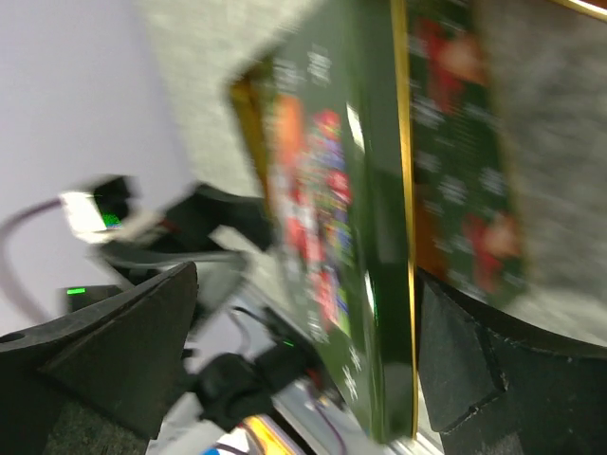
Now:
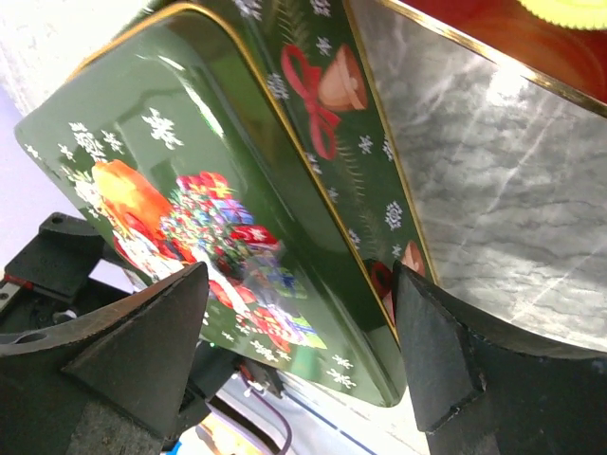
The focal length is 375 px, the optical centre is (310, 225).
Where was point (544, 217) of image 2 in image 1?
out of view
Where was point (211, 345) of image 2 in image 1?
[286, 343]
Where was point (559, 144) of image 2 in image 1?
out of view
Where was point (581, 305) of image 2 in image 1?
out of view
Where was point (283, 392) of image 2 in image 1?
[345, 405]
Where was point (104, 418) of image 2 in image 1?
on the gripper
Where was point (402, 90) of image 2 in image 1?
[520, 71]
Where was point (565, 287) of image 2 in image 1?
out of view
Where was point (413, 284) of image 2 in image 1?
on the gripper
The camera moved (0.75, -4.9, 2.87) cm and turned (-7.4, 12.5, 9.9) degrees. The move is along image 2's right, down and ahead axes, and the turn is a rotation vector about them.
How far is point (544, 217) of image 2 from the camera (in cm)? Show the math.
Same point in image 1: out of view, so can't triangulate
Estimated depth: about 12.4 cm
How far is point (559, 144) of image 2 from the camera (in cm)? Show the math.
Same point in image 1: out of view, so can't triangulate
Estimated depth: about 10.8 cm
